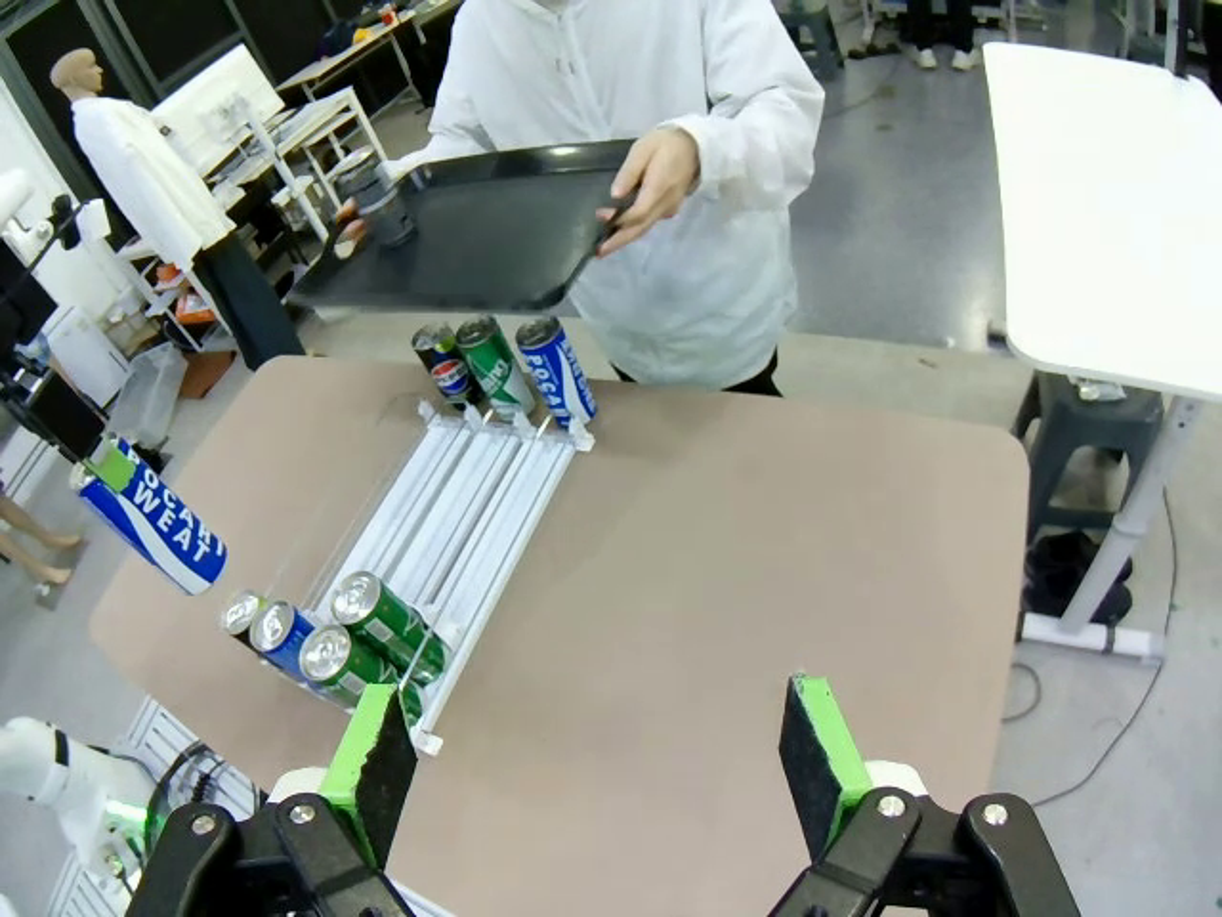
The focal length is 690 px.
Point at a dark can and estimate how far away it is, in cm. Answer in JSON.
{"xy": [434, 344], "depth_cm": 78.3}
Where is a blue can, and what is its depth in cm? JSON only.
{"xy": [281, 629], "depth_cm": 54.5}
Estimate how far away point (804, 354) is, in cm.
205.5
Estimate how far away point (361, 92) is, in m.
4.376
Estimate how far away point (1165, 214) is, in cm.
75.7
